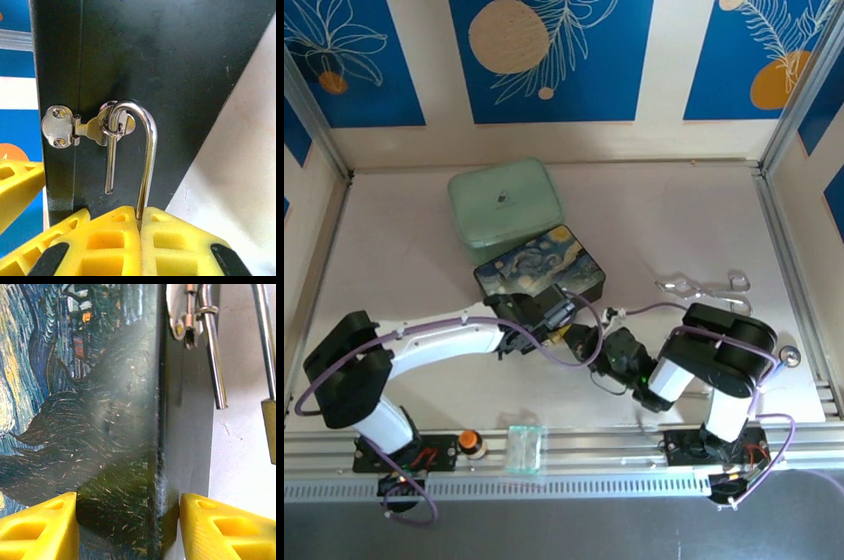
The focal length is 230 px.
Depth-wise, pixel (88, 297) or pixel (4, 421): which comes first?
pixel (88, 297)
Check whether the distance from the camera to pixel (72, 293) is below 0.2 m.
yes
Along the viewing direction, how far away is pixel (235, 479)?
0.14 m
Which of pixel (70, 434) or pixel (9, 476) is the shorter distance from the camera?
pixel (70, 434)
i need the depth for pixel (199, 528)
0.07 m
